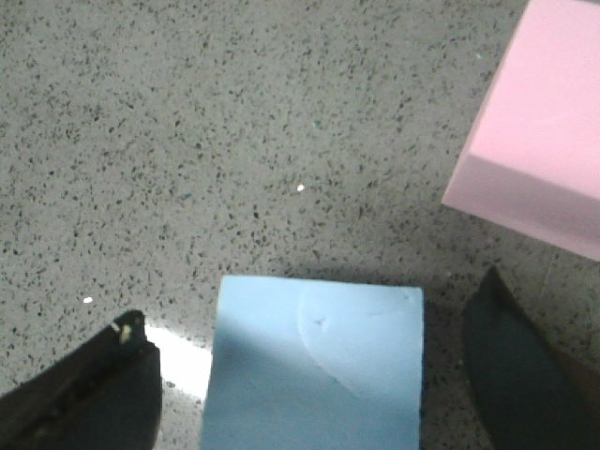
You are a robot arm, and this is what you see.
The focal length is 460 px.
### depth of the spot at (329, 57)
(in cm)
21.8 cm

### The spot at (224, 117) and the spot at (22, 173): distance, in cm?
10.3 cm

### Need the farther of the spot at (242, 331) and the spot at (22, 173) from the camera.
The spot at (22, 173)

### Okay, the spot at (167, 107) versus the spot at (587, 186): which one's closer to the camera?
The spot at (587, 186)

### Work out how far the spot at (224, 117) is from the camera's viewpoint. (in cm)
21.9 cm

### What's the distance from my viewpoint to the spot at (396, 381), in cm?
12.7 cm

